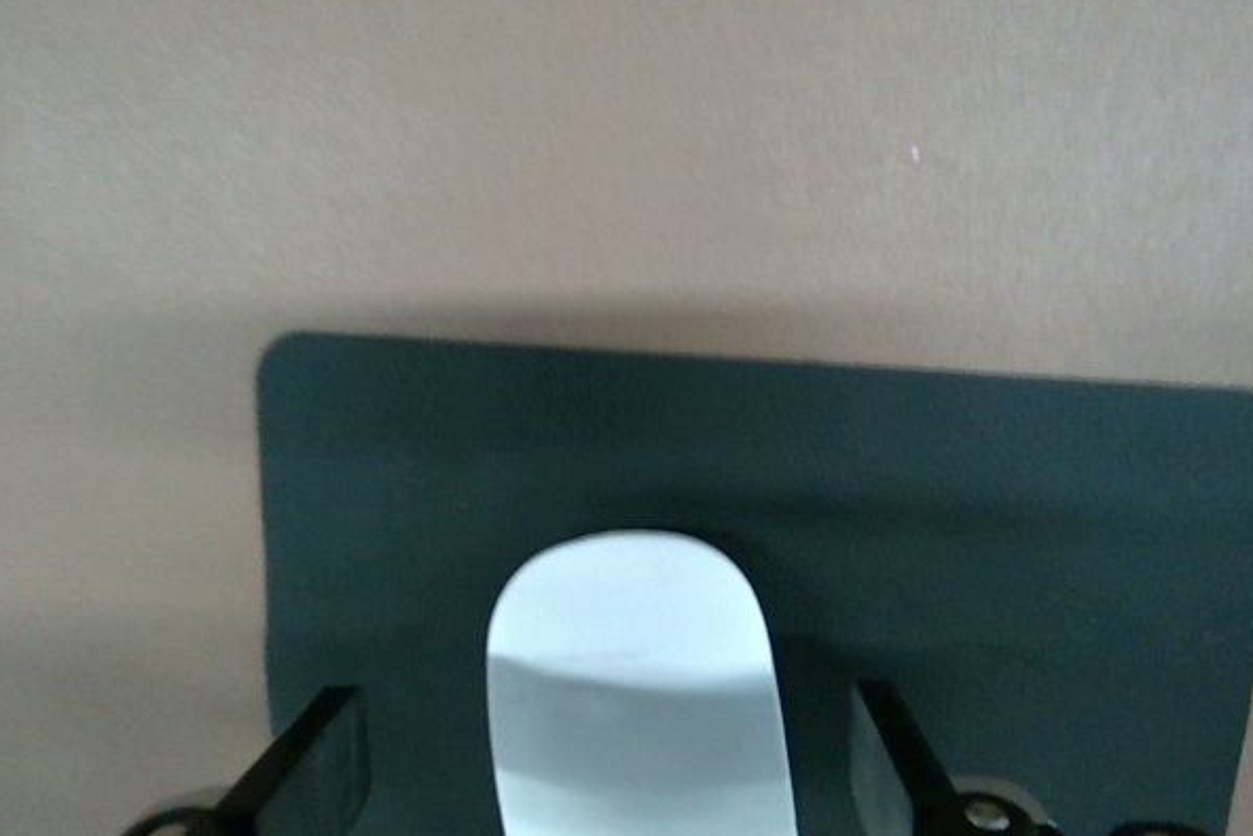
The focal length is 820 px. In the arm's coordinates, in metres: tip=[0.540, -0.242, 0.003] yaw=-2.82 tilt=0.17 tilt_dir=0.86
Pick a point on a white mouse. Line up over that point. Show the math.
White mouse: pixel (640, 720)
Spot straight below the gripper: (613, 698)
Offset right in the image ≈ 0.006 m
Offset up in the image ≈ 0.000 m
Image right, in the arm's axes = (cos(yaw), sin(yaw)) = (cos(-2.82), sin(-2.82)) = (-0.949, -0.316)
Image up, in the arm's axes = (-sin(yaw), cos(yaw)) = (0.316, -0.949)
Move = offset right × image right + offset up × image up = 0.006 × (-0.949, -0.316) + 0.000 × (0.316, -0.949) = (-0.006, -0.002) m
Target = tip + move = (0.540, -0.242) + (-0.006, -0.002) = (0.534, -0.244) m
Distance to move = √((-0.006)² + (-0.002)²) = 0.006 m
Already lined up (within 0.02 m)? 0.006 < 0.02, so yes
